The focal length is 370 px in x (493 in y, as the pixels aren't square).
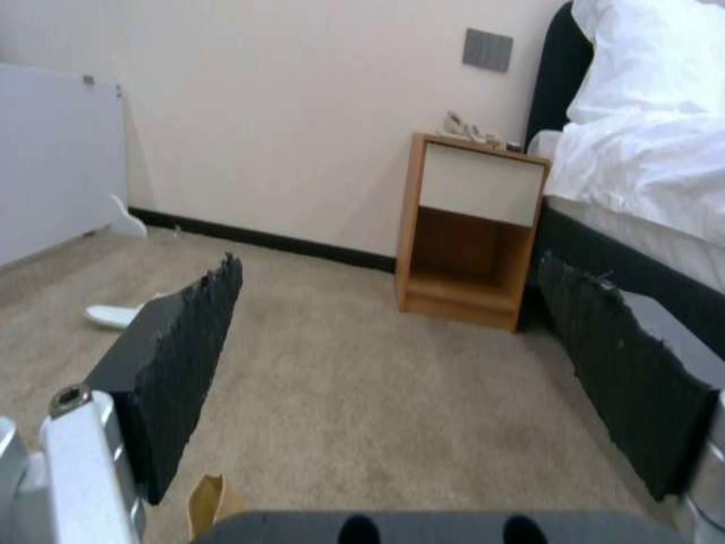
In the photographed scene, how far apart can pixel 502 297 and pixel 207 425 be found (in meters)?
0.989

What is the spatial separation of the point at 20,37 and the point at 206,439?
1.505 meters

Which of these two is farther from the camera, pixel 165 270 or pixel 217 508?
pixel 165 270

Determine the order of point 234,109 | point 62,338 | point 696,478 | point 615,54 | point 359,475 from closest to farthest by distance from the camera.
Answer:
1. point 696,478
2. point 359,475
3. point 62,338
4. point 615,54
5. point 234,109

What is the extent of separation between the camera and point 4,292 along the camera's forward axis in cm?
93.5

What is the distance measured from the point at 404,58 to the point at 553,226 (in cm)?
69.8

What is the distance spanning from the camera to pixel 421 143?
1.162 metres

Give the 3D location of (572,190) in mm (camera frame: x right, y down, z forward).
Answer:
(557, -161, 983)

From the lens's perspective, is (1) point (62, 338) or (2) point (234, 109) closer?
(1) point (62, 338)

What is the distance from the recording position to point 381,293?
1340 millimetres

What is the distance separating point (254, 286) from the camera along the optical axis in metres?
1.216

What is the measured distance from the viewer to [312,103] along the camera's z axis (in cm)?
140.7

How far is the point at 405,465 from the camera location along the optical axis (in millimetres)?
691

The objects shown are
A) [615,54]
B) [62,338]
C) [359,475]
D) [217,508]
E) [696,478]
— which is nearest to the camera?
[696,478]

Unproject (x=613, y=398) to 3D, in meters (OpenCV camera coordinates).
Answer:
(0.065, 0.025, 0.095)

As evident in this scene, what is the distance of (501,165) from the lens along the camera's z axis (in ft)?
3.693

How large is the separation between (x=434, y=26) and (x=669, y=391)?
1448mm

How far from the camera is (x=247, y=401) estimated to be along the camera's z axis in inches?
29.96

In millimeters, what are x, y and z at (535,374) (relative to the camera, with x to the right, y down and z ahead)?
(486, 223, 1043)

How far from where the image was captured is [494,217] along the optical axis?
3.817ft

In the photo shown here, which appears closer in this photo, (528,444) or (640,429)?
(640,429)

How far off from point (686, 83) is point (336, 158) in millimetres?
1120

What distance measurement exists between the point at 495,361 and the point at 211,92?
1.246 metres
